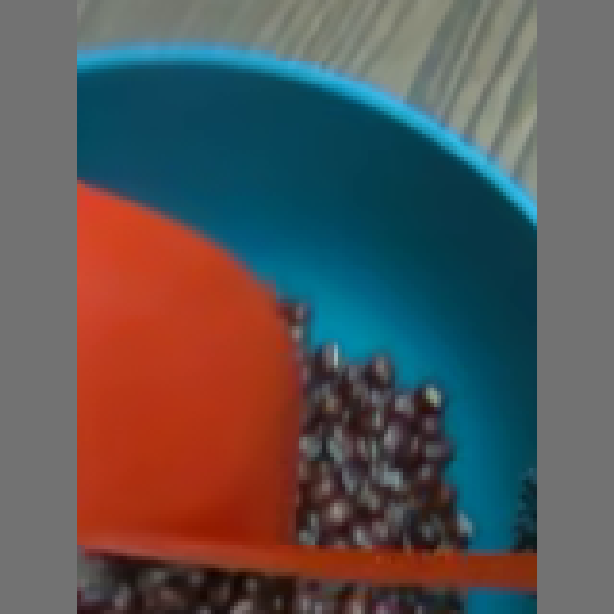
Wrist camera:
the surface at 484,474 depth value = 201mm.
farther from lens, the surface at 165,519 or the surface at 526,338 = The surface at 526,338.
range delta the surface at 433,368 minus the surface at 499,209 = 43mm.
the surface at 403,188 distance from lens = 179mm.
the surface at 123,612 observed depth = 186mm.
